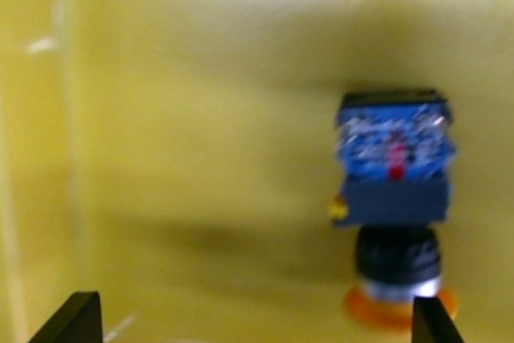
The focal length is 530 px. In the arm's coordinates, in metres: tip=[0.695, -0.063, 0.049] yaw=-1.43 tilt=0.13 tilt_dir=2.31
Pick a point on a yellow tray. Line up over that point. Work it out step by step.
Yellow tray: pixel (198, 33)
Spot straight below the gripper: (279, 251)
Error right in the image ≈ -0.028 m
Error up in the image ≈ 0.083 m
Image right, in the arm's axes = (cos(yaw), sin(yaw)) = (cos(-1.43), sin(-1.43)) = (0.140, -0.990)
Image up, in the arm's axes = (-sin(yaw), cos(yaw)) = (0.990, 0.140)
Move = error right × image right + error up × image up = -0.028 × (0.140, -0.990) + 0.083 × (0.990, 0.140) = (0.078, 0.039) m
Target = tip + move = (0.695, -0.063) + (0.078, 0.039) = (0.773, -0.024) m
Distance to move = √(0.078² + 0.039²) = 0.087 m
Already lined up (within 0.02 m)? 0.087 ≥ 0.02, so no
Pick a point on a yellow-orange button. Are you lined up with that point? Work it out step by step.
Yellow-orange button: pixel (394, 174)
Spot straight below the gripper: (279, 251)
Error right in the image ≈ 0.040 m
Error up in the image ≈ 0.040 m
Image right, in the arm's axes = (cos(yaw), sin(yaw)) = (cos(-1.43), sin(-1.43)) = (0.140, -0.990)
Image up, in the arm's axes = (-sin(yaw), cos(yaw)) = (0.990, 0.140)
Move = error right × image right + error up × image up = 0.040 × (0.140, -0.990) + 0.040 × (0.990, 0.140) = (0.045, -0.034) m
Target = tip + move = (0.695, -0.063) + (0.045, -0.034) = (0.740, -0.097) m
Distance to move = √(0.045² + (-0.034)²) = 0.056 m
Lined up (within 0.02 m)? 0.056 ≥ 0.02, so no
